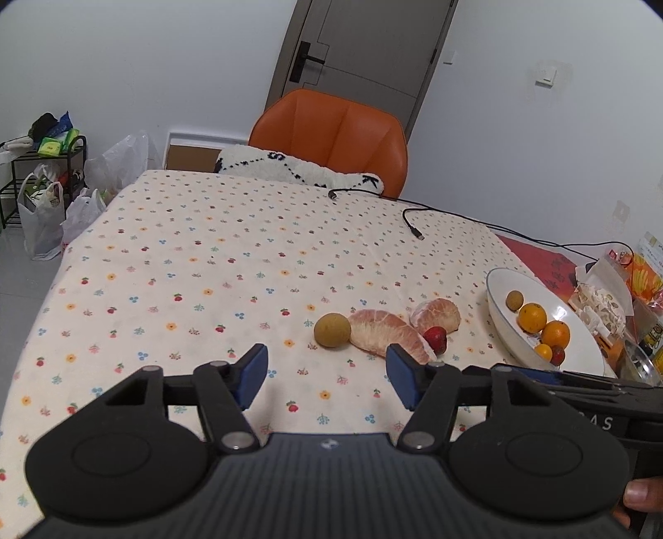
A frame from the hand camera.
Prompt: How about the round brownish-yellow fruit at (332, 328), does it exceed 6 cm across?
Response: Nope.

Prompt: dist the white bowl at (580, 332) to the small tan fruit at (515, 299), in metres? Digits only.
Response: 0.128

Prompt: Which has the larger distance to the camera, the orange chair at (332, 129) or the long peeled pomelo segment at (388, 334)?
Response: orange chair

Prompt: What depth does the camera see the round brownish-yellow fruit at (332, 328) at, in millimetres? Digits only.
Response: 228

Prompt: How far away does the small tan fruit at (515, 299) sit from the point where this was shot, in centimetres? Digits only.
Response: 35.4

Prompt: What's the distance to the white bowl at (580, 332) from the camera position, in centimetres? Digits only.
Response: 32.8

